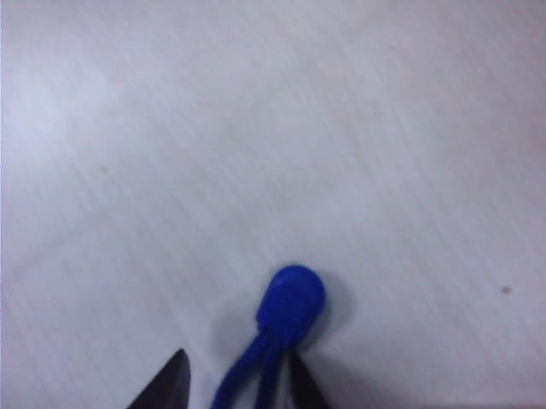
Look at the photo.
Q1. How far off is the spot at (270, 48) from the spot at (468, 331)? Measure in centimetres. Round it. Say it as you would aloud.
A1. eight centimetres

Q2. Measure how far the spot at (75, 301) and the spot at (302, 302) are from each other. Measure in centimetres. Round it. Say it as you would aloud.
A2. seven centimetres

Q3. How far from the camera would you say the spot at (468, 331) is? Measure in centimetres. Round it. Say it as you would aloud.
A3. nine centimetres

